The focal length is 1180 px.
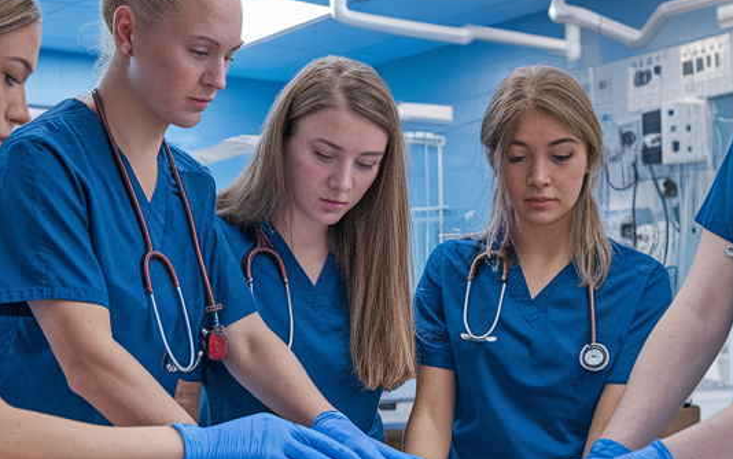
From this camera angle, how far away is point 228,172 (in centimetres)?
660

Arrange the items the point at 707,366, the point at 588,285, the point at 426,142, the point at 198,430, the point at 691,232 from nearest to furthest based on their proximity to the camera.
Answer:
1. the point at 198,430
2. the point at 707,366
3. the point at 588,285
4. the point at 691,232
5. the point at 426,142

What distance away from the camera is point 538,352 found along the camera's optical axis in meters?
1.80

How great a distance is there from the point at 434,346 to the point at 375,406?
0.54 feet

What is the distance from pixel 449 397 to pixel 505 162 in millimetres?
392

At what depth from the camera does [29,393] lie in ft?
4.99

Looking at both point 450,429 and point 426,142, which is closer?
point 450,429

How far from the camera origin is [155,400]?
141 cm

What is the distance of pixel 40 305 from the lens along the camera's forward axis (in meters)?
1.44

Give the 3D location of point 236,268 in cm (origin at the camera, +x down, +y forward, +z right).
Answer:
(6, 176, -19)

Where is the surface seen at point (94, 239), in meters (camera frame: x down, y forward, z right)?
(0.01, 1.52, -0.35)

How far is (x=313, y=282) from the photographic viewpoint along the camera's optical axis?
1.93 m

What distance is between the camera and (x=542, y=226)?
1930 mm

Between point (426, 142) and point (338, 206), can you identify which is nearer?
point (338, 206)

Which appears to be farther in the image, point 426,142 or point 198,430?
point 426,142

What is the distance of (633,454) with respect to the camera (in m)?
1.24

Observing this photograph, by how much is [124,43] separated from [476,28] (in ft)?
12.4

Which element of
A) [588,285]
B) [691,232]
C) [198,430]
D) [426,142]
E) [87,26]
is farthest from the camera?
[426,142]

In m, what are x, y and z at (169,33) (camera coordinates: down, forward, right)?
(-0.26, 1.58, -0.26)

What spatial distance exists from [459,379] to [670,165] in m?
1.91

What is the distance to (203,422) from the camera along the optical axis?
73.4 inches

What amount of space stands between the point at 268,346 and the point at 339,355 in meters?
0.20

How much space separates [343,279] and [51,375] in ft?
1.90
